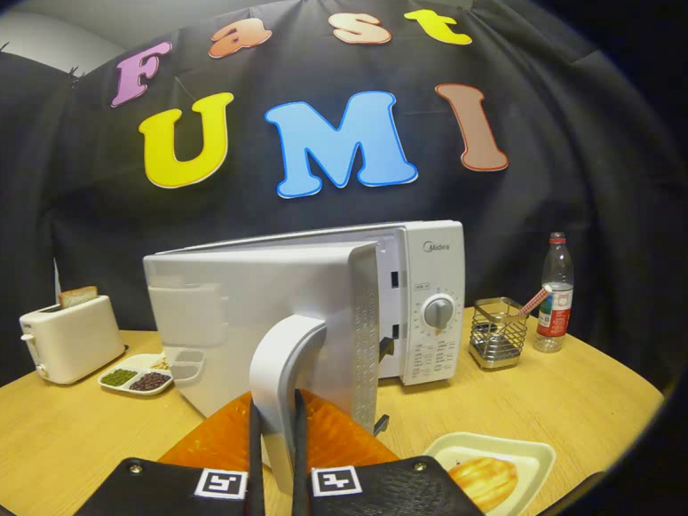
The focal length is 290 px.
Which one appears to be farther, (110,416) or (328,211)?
(328,211)

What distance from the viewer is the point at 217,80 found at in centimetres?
65.4

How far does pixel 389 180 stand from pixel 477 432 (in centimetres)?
59.2

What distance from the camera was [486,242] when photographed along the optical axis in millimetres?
660

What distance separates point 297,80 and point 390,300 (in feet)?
2.313

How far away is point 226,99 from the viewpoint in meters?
0.654

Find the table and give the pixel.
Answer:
(40, 445)

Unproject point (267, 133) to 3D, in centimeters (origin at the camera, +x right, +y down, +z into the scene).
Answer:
(-17.5, -36.7, 66.1)

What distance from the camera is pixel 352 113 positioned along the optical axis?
650 mm

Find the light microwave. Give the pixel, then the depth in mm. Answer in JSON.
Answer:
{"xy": [413, 303], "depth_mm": 329}

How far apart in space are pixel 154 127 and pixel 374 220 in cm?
71.2

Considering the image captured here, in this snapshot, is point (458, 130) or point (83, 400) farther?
point (458, 130)

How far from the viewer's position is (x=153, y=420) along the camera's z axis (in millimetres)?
261

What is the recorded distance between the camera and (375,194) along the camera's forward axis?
66.3cm

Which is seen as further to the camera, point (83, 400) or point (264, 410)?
point (83, 400)

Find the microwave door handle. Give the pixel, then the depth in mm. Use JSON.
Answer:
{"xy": [284, 374], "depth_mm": 106}

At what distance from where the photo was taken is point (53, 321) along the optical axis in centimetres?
30.9

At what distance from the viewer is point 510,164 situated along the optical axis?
0.638 m

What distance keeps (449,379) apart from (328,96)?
75.3cm

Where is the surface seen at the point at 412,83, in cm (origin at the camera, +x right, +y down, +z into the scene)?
(21.8, -53.5, 63.9)
